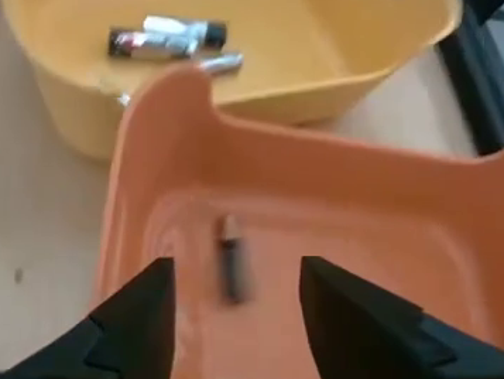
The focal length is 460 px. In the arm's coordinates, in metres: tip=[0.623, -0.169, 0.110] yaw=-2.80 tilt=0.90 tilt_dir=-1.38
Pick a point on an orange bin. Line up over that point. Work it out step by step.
Orange bin: pixel (470, 234)
Spot straight below the gripper: (175, 355)
Offset right in the image ≈ 0.141 m
Offset up in the image ≈ 0.060 m
Image right, in the arm's axes = (cos(yaw), sin(yaw)) = (cos(-2.80), sin(-2.80)) = (-0.942, -0.335)
Image up, in the arm's axes = (-sin(yaw), cos(yaw)) = (0.335, -0.942)
Move = offset right × image right + offset up × image up = 0.141 × (-0.942, -0.335) + 0.060 × (0.335, -0.942) = (-0.113, -0.104) m
Target = tip + move = (0.623, -0.169) + (-0.113, -0.104) = (0.510, -0.273) m
Distance to move = √((-0.113)² + (-0.104)²) = 0.154 m
Lined up before the move (within 0.02 m)? 0.154 ≥ 0.02, so no
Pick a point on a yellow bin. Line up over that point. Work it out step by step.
Yellow bin: pixel (326, 26)
Spot straight below the gripper: (175, 355)
Offset right in the image ≈ 0.085 m
Offset up in the image ≈ 0.196 m
Image right, in the arm's axes = (cos(yaw), sin(yaw)) = (cos(-2.80), sin(-2.80)) = (-0.942, -0.335)
Image up, in the arm's axes = (-sin(yaw), cos(yaw)) = (0.335, -0.942)
Move = offset right × image right + offset up × image up = 0.085 × (-0.942, -0.335) + 0.196 × (0.335, -0.942) = (-0.014, -0.213) m
Target = tip + move = (0.623, -0.169) + (-0.014, -0.213) = (0.609, -0.382) m
Distance to move = √((-0.014)² + (-0.213)²) = 0.213 m
Lined up before the move (within 0.02 m)? 0.213 ≥ 0.02, so no
